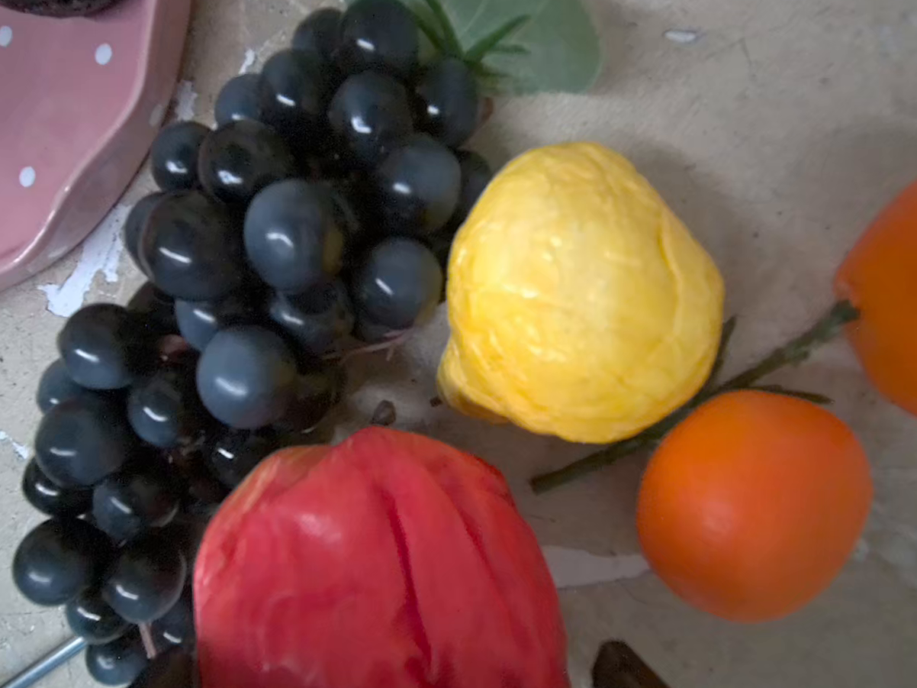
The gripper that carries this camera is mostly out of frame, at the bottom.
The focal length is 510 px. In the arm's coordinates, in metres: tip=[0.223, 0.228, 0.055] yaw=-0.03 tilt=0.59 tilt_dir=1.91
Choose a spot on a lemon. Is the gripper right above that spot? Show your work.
Lemon: at (586, 292)
Where the gripper would land: (390, 678)
Gap right in the image ≈ 0.035 m
Gap up in the image ≈ 0.063 m
Image right, in the arm's axes = (cos(yaw), sin(yaw)) = (cos(-0.03), sin(-0.03)) = (1.000, -0.030)
Image up, in the arm's axes = (-sin(yaw), cos(yaw)) = (0.030, 1.000)
Move = gap right × image right + gap up × image up = 0.035 × (1.000, -0.030) + 0.063 × (0.030, 1.000) = (0.037, 0.062) m
Target = tip + move = (0.223, 0.228) + (0.037, 0.062) = (0.260, 0.290) m
Length of the move = √(0.037² + 0.062²) = 0.072 m
Lined up (within 0.02 m)? 0.072 ≥ 0.02, so no
